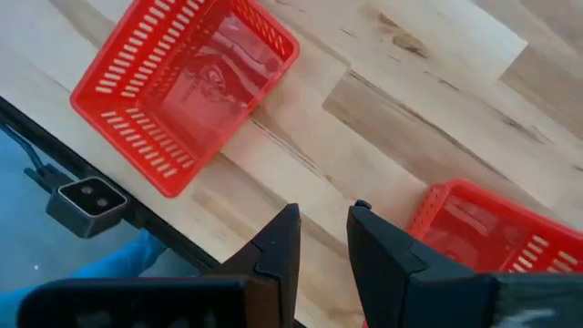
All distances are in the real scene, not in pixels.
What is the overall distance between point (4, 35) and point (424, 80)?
1.292 ft

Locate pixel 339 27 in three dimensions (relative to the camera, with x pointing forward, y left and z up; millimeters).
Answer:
(241, -35, 112)

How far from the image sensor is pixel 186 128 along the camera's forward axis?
0.897 feet

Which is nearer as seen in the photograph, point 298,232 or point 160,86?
point 298,232

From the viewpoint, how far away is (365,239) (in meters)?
0.08

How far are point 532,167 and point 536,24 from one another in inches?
4.36

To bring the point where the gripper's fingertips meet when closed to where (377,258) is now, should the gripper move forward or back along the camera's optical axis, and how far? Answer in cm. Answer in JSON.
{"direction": "back", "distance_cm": 3.3}

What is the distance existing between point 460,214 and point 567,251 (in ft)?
0.26

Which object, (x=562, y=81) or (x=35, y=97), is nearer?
(x=562, y=81)

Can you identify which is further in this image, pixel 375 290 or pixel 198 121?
pixel 198 121

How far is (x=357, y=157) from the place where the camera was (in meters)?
0.26

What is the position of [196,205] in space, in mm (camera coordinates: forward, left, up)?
(287, 98, -39)

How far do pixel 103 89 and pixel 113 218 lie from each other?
0.12 m

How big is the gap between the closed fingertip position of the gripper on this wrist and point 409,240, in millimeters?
38

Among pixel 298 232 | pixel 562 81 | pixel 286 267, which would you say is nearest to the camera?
pixel 286 267

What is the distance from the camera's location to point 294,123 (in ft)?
0.85

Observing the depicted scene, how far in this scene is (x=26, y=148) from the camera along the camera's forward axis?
28.7 cm

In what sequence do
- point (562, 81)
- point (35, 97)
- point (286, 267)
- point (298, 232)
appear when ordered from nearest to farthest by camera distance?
point (286, 267), point (298, 232), point (562, 81), point (35, 97)

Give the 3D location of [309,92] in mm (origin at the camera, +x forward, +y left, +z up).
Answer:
(254, -11, 62)

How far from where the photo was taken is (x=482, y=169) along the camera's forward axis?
0.807 ft

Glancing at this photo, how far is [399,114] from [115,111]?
0.784 ft

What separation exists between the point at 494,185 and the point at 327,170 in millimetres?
140

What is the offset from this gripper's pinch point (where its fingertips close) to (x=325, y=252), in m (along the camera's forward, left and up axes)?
(0.168, -0.016, -0.064)

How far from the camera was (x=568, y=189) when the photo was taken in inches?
9.45

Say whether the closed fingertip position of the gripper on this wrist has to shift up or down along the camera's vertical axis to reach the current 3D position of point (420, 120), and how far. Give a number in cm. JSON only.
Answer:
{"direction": "up", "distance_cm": 5.5}

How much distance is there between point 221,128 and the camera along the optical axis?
26.9 centimetres

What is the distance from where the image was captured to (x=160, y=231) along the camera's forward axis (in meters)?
0.29
